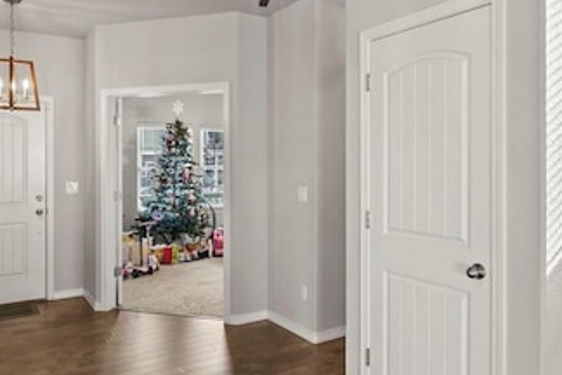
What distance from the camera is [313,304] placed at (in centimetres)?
426

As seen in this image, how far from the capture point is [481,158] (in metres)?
2.23

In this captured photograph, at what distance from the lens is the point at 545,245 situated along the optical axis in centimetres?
195

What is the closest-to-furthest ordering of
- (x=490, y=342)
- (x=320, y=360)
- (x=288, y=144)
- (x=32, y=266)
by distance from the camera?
1. (x=490, y=342)
2. (x=320, y=360)
3. (x=288, y=144)
4. (x=32, y=266)

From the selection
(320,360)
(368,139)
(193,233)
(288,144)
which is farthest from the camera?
(193,233)

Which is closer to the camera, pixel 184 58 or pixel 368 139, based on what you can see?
pixel 368 139

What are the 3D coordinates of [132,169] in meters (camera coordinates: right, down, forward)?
(-2.25, -0.27, 8.56)

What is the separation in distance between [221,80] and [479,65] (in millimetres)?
3034

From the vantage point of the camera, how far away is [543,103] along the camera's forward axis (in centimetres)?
196

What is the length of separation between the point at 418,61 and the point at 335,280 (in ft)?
7.40

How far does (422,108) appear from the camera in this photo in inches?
100

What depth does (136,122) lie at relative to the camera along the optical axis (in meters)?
8.49

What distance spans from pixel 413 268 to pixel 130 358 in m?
2.34

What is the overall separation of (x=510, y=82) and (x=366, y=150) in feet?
3.12

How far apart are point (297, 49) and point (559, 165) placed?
288 centimetres

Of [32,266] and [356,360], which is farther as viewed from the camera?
[32,266]

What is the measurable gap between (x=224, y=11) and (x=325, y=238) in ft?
7.24

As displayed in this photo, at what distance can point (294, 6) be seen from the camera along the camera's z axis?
15.0ft

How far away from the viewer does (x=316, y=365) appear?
371cm

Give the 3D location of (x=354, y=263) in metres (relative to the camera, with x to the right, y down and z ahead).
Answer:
(0.42, 0.43, 3.01)

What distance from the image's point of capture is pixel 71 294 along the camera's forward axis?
5819mm

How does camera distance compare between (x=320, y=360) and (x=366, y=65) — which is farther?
(x=320, y=360)

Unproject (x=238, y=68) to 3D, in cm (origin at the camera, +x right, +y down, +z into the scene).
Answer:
(-36, -105, 489)
